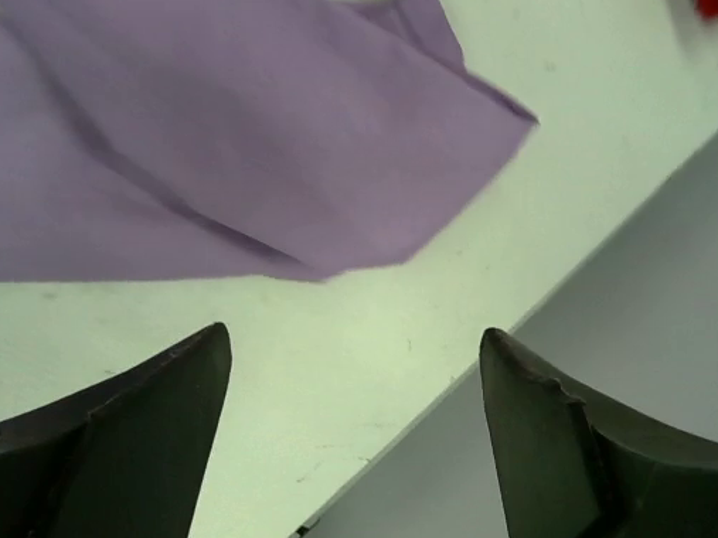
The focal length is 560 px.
[request] Nearer to camera: the spot at pixel (224, 183), or the spot at pixel (594, 491)?
[reply] spot at pixel (594, 491)
[request] Nearer to camera: the spot at pixel (230, 23), or the spot at pixel (499, 230)?
[reply] spot at pixel (230, 23)
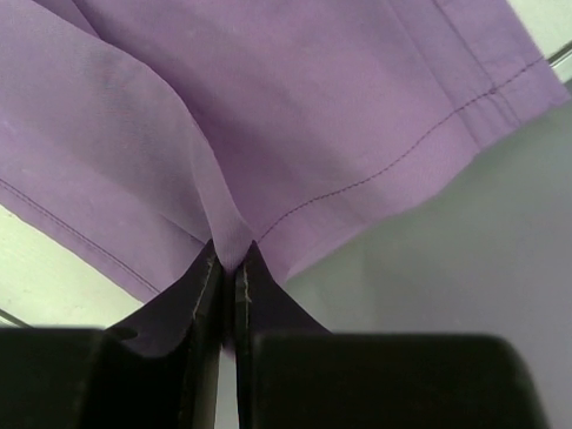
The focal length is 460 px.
[request] Nearer to camera: the spot at pixel (50, 6), or the spot at pixel (527, 208)?
[reply] spot at pixel (50, 6)
[request] Nearer to camera: the spot at pixel (168, 174), or the spot at pixel (150, 269)?
[reply] spot at pixel (168, 174)
